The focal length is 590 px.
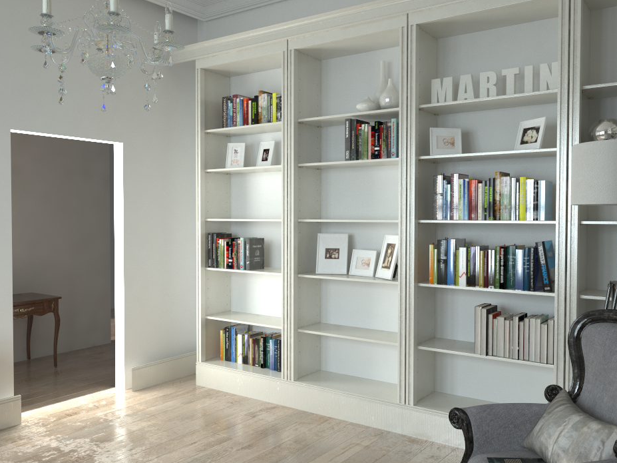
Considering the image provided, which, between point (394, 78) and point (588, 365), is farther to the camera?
point (394, 78)

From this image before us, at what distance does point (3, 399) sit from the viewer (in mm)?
3955

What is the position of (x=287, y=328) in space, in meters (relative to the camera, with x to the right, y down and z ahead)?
(-0.15, 0.72, 4.39)

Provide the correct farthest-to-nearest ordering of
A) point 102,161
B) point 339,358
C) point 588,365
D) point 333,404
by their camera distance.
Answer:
point 102,161, point 339,358, point 333,404, point 588,365

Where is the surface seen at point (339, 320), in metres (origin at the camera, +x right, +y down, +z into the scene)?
(0.24, 0.69, 4.56)

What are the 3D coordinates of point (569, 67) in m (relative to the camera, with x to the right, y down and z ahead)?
(1.43, -0.90, 3.22)

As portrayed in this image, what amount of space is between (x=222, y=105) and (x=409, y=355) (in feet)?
8.47

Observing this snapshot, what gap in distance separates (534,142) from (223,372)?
2.93 m

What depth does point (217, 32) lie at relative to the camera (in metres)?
5.27

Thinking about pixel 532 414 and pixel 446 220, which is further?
pixel 446 220

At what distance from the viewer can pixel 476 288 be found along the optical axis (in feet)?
11.7

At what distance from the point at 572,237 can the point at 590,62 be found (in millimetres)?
1091

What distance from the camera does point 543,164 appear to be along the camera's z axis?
364cm

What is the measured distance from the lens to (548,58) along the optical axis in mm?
3612

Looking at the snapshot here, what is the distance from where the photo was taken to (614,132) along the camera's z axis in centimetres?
310

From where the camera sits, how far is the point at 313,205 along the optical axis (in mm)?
4557

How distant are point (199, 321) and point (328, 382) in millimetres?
1272

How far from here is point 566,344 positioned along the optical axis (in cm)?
322

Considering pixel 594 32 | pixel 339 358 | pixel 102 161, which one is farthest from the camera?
pixel 102 161

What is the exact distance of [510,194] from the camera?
11.4 feet

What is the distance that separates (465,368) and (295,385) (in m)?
1.23

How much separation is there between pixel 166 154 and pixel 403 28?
93.5 inches

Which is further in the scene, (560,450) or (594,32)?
(594,32)
